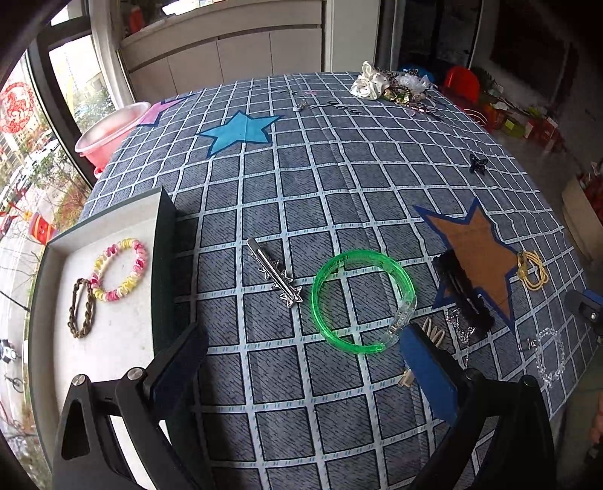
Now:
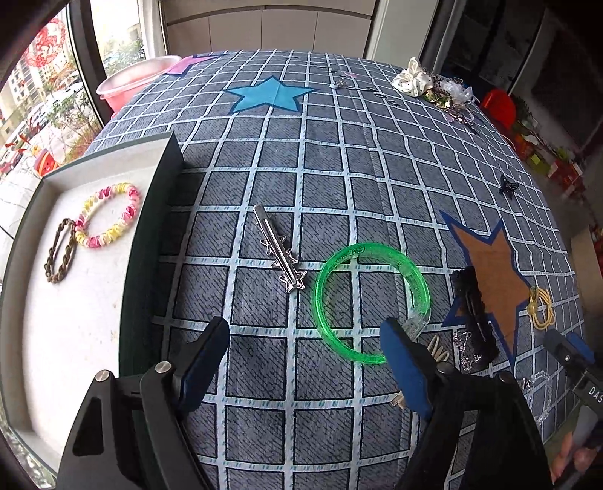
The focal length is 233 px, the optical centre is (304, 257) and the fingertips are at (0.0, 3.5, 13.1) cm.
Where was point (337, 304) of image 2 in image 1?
[333, 309]
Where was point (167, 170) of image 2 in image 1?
[165, 222]
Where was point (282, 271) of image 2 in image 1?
[281, 290]
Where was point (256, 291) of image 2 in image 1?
[263, 312]
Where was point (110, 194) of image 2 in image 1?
[117, 250]
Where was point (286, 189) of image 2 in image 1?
[271, 218]
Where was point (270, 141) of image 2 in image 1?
[249, 177]
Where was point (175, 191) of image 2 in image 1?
[175, 239]
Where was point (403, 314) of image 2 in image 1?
[393, 305]
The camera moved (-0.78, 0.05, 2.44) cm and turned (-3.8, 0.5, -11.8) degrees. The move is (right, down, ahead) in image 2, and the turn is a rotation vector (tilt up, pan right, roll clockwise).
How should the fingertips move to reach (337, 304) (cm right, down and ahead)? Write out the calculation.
Same point in image 1: (333, 309)
Lens distortion: small
Without the rotation = (333, 309) rotated by (3.8, -0.5, 11.8) degrees = (321, 298)
Disparity in x = 321 - 337 = -16 px
Pixels from centre = 321 - 304 = 17 px
Depth = (focal length × move right - pixels from centre × move ahead) / disparity = (233 × (-0.78) - 17 × 2.44) / (-16) = (-181.74 - 41.48) / (-16) = -223.22 / (-16) = 14.0 cm
Right of the camera = (x - centre x) × depth / focal length = (337 - 304) × 14.0 / 233 = 2.0 cm
Down from the camera = (y - centre y) × depth / focal length = (304 - 257) × 14.0 / 233 = 2.8 cm
Offset = (right, down, depth) - fingertips = (2.0, 2.8, 14.0) - (0.0, 3.5, 13.1) = (2.0, -0.7, 0.9) cm
Between the fingers? maybe
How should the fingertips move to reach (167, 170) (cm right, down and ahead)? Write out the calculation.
Same point in image 1: (165, 222)
Lens distortion: too large to triangulate
Estimated depth ≈ 14.7 cm
Right of the camera ≈ -10.5 cm
Down from the camera ≈ -6.7 cm
Offset = (right, down, depth) - fingertips = (-10.5, -6.7, 14.7) - (0.0, 3.5, 13.1) = (-10.5, -10.2, 1.6) cm
Between the fingers? no
